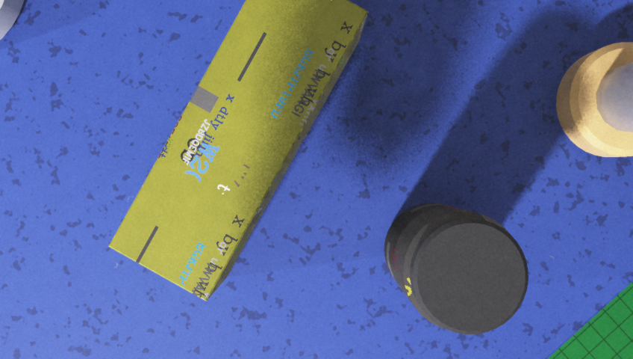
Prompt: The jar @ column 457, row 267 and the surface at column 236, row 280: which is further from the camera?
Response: The surface at column 236, row 280.

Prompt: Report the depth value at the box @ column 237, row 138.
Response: 41.3 centimetres.

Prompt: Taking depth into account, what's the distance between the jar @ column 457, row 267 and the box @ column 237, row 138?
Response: 13.2 centimetres.

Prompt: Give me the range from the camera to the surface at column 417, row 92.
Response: 51.0 centimetres.

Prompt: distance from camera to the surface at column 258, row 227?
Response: 51.1 centimetres.

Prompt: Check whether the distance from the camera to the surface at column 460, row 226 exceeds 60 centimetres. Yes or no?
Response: No.

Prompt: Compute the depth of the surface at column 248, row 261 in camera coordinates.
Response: 51.1 centimetres.

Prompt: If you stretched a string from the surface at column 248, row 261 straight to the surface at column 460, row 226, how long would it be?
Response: 18.1 centimetres.

